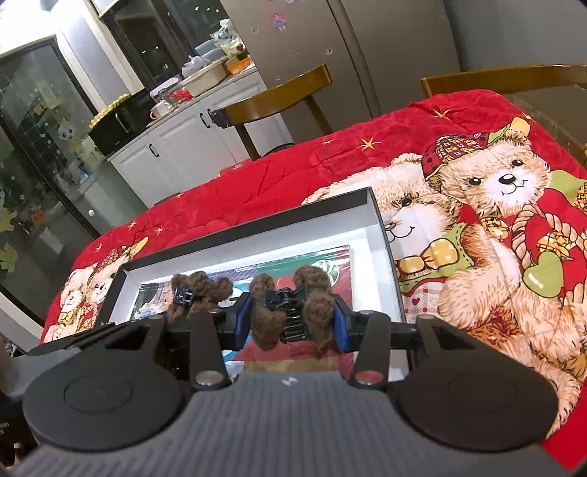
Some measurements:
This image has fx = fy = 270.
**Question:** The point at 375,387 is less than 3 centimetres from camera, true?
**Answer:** no

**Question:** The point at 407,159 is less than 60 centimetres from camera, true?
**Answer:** yes

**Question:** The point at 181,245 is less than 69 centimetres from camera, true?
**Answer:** yes

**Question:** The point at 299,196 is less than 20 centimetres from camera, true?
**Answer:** no

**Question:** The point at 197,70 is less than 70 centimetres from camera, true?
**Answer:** no

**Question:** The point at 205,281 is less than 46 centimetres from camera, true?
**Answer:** yes

